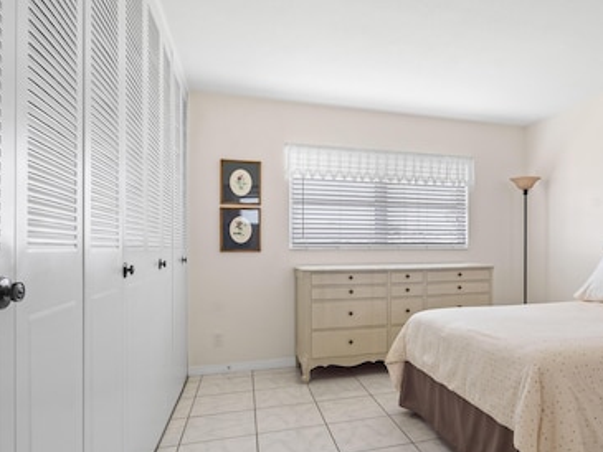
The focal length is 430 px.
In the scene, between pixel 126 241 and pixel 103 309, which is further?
pixel 126 241

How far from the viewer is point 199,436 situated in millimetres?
2646

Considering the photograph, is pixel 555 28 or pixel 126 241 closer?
pixel 126 241

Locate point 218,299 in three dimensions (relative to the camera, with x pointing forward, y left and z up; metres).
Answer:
(3.98, 0.67, -0.65)

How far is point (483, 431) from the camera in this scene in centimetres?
185

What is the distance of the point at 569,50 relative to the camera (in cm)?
273

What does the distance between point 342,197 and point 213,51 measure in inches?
65.8

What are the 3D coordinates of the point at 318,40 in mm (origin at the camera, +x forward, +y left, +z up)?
(2906, -143, 1212)

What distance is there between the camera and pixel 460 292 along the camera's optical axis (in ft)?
12.3

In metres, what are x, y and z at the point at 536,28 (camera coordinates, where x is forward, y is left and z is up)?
(2.51, -1.48, 1.24)

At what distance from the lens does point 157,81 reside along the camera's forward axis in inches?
106

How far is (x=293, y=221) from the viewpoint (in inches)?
162

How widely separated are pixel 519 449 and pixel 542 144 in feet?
12.0

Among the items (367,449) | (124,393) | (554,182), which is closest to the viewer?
(124,393)

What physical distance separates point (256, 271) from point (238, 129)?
1.28 m

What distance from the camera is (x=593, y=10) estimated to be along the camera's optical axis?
226 centimetres

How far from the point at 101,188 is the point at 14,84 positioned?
2.17ft

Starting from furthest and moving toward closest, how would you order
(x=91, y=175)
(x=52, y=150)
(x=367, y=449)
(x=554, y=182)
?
(x=554, y=182), (x=367, y=449), (x=91, y=175), (x=52, y=150)

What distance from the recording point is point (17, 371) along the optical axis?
3.39ft

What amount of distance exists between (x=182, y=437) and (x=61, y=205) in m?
1.85

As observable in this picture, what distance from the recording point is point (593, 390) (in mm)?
1464

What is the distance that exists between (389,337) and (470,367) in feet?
5.55

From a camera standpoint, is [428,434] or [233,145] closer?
[428,434]
